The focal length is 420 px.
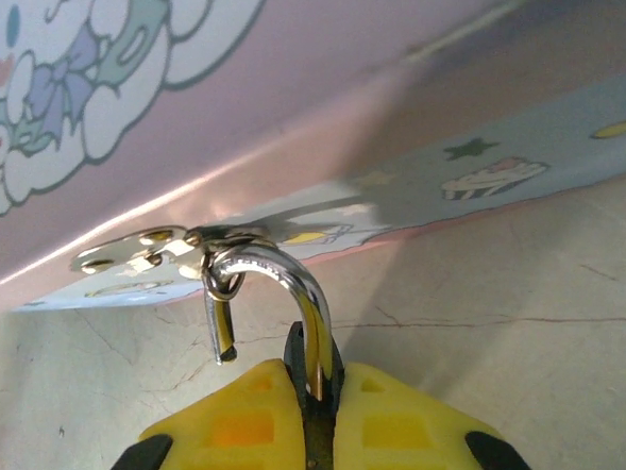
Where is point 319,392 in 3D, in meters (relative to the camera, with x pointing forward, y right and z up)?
(0.077, 0.001, -0.029)

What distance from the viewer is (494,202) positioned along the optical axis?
86mm

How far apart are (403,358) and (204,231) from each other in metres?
0.061

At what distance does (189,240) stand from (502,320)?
0.226ft

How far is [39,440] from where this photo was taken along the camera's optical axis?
0.652ft

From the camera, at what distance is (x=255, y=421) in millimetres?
71

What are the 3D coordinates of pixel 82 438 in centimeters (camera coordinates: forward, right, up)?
(17.9, -10.0, -8.8)

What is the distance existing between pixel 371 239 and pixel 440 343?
0.030 meters

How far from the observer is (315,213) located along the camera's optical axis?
72 mm

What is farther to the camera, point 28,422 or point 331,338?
point 28,422

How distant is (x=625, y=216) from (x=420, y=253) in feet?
0.139

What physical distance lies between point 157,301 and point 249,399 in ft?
0.279

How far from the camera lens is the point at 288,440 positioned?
63mm

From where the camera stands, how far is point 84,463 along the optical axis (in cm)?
17.6

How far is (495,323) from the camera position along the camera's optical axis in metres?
0.093

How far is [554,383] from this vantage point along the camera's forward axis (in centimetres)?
8.6

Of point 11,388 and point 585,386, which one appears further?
point 11,388

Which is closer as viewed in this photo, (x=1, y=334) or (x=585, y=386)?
(x=585, y=386)

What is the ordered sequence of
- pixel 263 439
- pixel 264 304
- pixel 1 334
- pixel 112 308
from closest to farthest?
pixel 263 439 < pixel 264 304 < pixel 112 308 < pixel 1 334

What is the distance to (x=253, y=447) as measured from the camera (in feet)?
0.204

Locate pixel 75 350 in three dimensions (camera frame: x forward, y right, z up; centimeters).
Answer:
(18.8, -10.8, -5.2)

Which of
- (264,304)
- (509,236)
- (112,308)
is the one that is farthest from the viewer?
(112,308)

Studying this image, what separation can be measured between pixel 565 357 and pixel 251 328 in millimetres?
85
